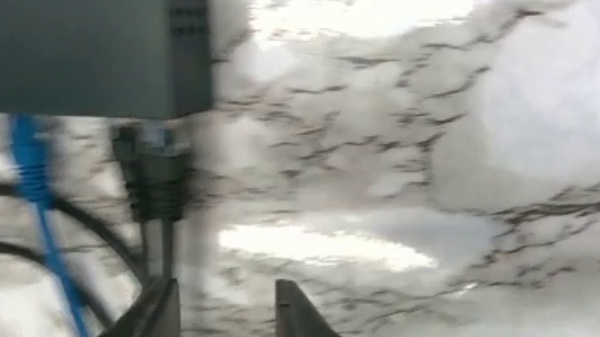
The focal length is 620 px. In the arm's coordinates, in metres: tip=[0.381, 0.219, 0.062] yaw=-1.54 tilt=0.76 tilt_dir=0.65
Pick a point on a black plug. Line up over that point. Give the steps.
Black plug: pixel (155, 171)
Where the gripper would land: (306, 238)
Error right in the picture ~ -0.043 m
Error up in the picture ~ 0.020 m
Picture right, in the arm's axes = (cos(yaw), sin(yaw)) = (cos(-1.54), sin(-1.54)) = (0.031, -1.000)
Picture up, in the arm's axes = (-sin(yaw), cos(yaw)) = (1.000, 0.031)
Move = error right * picture right + error up * picture up = -0.043 * (0.031, -1.000) + 0.020 * (1.000, 0.031) = (0.019, 0.044) m
New position = tip + move = (0.381, 0.219) + (0.019, 0.044) = (0.400, 0.263) m
Distance to move = sqrt(0.019**2 + 0.044**2) = 0.048 m
Already lined up (within 0.02 m)? 0.048 >= 0.02, so no
